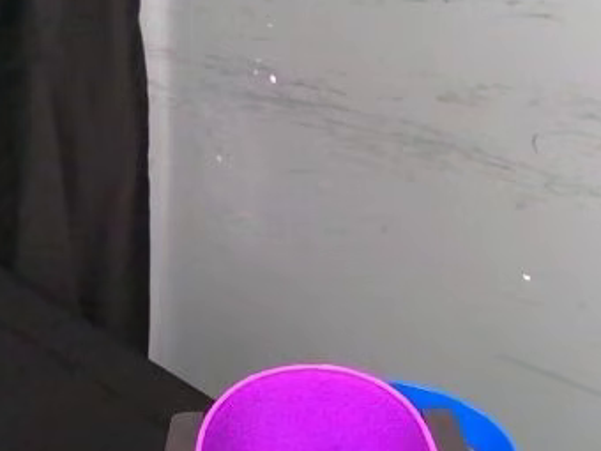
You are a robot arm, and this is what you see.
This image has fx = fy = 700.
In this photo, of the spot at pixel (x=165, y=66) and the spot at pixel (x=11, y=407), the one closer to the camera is the spot at pixel (x=11, y=407).
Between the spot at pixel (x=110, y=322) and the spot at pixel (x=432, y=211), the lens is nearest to the spot at pixel (x=432, y=211).
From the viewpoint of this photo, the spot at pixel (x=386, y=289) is 77.4 centimetres away.
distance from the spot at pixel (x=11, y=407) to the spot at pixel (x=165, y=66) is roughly 53.0 centimetres
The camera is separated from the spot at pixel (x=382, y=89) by 70.9 centimetres.
